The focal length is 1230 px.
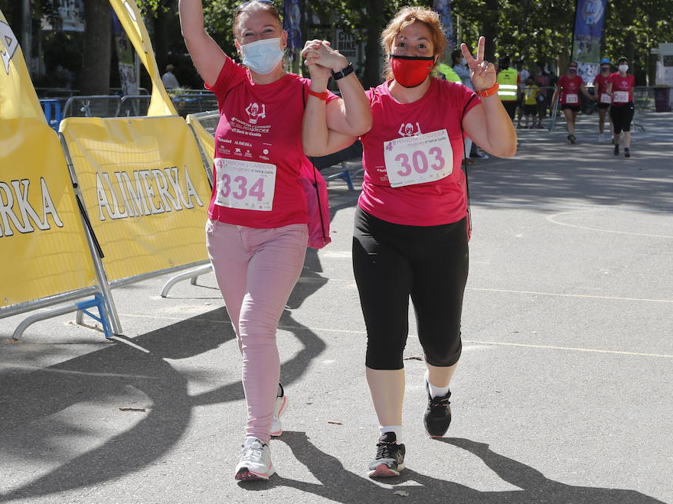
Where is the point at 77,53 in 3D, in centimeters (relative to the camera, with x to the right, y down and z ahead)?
(-1145, -877, 5382)

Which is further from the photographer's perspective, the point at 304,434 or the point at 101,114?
the point at 101,114

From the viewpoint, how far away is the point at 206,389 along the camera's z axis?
6.43 metres

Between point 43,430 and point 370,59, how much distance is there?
3152 cm

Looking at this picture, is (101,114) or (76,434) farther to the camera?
(101,114)

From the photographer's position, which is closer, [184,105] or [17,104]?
[17,104]

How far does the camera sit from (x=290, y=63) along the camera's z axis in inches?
956

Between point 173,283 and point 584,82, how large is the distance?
23220 mm

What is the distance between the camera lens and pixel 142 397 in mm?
6255

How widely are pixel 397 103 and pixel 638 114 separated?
141ft

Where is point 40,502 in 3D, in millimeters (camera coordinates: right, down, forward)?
(-1127, 953, 4669)

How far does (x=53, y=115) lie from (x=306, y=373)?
12.5 m

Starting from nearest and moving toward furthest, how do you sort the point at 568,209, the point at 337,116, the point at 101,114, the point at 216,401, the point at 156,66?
1. the point at 337,116
2. the point at 216,401
3. the point at 156,66
4. the point at 568,209
5. the point at 101,114

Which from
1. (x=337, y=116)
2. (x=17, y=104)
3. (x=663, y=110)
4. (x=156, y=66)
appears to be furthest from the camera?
(x=663, y=110)

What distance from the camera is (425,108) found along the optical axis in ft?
16.4

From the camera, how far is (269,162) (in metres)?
4.99

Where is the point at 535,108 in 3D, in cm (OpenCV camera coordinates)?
(609, -439, 3804)

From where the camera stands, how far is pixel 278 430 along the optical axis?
5469 mm

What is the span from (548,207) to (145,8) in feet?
78.7

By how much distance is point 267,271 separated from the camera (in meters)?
4.97

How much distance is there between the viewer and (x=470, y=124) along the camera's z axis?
4.98 m

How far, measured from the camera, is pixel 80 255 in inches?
294

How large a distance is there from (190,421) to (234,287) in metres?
0.99
